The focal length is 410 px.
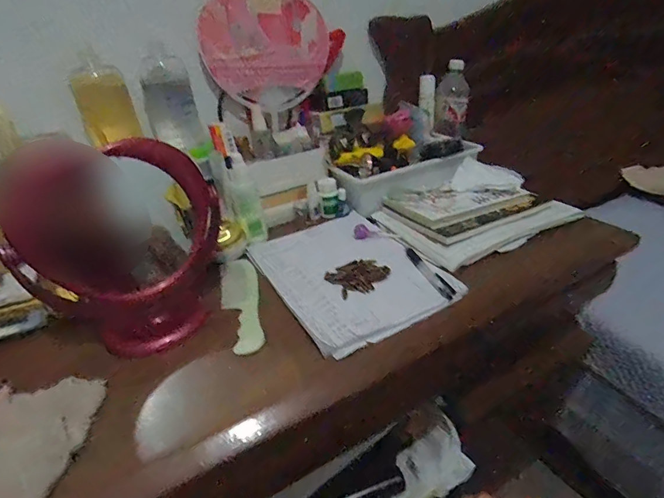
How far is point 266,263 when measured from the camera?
2.078 feet

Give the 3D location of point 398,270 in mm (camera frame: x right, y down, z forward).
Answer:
(95, 32, 577)

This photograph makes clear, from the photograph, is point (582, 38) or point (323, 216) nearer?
point (582, 38)

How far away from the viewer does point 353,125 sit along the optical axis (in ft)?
2.580

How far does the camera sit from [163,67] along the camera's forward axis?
2.138 feet

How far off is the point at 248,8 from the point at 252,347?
56.6cm

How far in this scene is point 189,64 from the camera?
67.7 centimetres

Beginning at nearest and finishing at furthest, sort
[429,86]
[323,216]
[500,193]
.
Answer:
[500,193], [323,216], [429,86]

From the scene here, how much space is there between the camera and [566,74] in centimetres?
55.6

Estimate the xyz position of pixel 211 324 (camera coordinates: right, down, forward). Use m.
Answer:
(-0.153, 0.097, 0.532)

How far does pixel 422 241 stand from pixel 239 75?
43.5cm

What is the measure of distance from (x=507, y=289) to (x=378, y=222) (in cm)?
23.5

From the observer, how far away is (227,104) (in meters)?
0.748

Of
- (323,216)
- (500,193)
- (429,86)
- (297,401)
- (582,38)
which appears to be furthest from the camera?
(429,86)

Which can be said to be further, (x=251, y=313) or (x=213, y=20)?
(x=213, y=20)

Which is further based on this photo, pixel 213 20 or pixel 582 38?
pixel 213 20

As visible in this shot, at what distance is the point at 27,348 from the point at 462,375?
626 mm

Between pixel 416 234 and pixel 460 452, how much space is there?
363 millimetres

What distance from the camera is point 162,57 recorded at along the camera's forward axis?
0.646m

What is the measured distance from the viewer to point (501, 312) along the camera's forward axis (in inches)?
24.60

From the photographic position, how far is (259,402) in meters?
0.612

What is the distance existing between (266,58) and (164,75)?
0.184 metres

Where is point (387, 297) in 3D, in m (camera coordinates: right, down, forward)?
(0.074, 0.064, 0.537)
